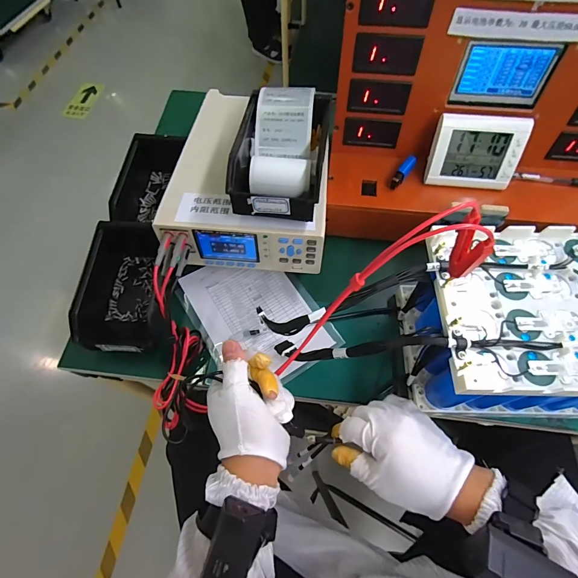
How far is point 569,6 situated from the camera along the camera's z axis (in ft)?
1.191

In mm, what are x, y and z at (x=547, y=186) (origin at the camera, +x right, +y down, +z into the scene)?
(366, -146, 488)

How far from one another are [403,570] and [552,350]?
0.277m

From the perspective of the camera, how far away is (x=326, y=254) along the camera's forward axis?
565 millimetres

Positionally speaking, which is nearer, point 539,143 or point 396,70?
point 396,70

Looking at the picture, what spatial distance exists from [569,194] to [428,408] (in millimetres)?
365

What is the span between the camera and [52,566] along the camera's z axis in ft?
4.584

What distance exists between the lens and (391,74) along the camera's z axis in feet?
1.428

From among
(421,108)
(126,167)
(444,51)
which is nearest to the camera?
(444,51)

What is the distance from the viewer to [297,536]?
0.451m

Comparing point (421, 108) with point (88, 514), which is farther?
point (88, 514)

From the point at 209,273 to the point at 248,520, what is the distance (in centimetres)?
34.8

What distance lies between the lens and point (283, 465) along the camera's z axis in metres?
0.329

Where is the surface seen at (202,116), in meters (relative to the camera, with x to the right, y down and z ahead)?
(-0.140, -0.279, 0.556)

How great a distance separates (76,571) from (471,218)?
199.2 cm

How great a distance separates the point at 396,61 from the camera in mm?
424

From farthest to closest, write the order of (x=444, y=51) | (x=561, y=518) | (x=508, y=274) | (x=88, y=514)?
(x=88, y=514), (x=444, y=51), (x=508, y=274), (x=561, y=518)

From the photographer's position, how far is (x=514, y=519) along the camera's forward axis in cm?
27.2

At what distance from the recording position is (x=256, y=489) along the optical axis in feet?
0.995

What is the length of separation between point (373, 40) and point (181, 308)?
42.8cm

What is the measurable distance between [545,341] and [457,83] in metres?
0.333

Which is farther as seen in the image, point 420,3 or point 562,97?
point 562,97

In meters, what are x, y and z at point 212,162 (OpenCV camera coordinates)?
(-0.107, -0.178, 0.485)
